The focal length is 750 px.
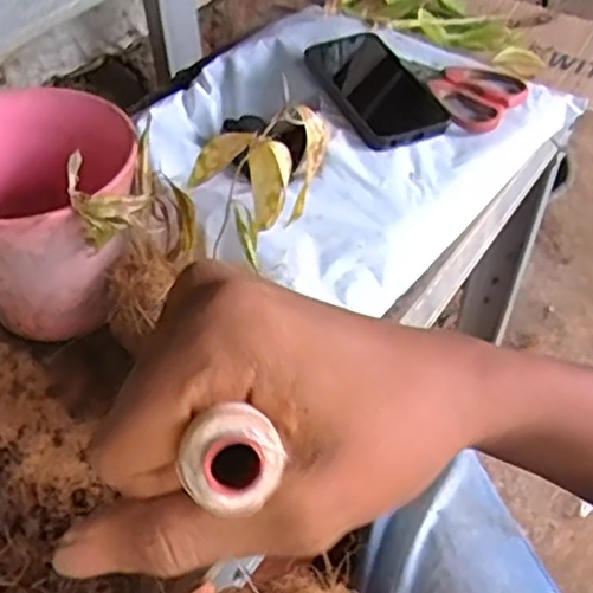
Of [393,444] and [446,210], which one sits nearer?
[393,444]

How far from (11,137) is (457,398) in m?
0.48

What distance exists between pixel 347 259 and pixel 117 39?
814 millimetres

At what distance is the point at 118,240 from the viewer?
53.5cm

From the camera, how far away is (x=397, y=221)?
62.1 cm

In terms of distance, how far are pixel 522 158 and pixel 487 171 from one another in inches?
2.81

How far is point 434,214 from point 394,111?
0.11 m

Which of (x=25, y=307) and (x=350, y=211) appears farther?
(x=350, y=211)

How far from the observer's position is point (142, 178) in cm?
52.8

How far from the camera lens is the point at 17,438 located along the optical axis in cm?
52.9

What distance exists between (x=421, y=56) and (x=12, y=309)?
0.49m

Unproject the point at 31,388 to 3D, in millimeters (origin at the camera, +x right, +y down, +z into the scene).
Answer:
(-199, 69, 560)

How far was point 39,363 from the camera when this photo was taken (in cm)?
57.4

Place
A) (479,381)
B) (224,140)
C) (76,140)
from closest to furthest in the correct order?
1. (479,381)
2. (224,140)
3. (76,140)

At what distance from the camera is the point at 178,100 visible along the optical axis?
750 millimetres

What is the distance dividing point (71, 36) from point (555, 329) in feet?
3.15

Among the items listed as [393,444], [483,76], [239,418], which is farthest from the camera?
[483,76]

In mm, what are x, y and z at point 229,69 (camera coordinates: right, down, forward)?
(-71, -239, 787)

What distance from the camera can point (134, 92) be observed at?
130.0cm

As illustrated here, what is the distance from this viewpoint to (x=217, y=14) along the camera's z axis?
1.44m

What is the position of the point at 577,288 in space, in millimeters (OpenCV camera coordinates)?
(536, -16, 1431)

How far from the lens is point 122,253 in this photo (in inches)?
21.39

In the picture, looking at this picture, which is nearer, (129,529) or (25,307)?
(129,529)
